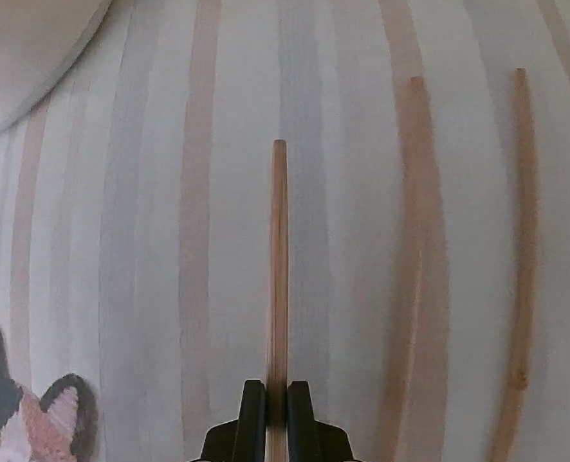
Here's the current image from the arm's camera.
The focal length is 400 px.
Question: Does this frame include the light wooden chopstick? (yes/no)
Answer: Yes.

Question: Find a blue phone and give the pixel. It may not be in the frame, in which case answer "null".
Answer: null

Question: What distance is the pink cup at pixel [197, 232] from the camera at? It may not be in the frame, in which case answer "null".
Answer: null

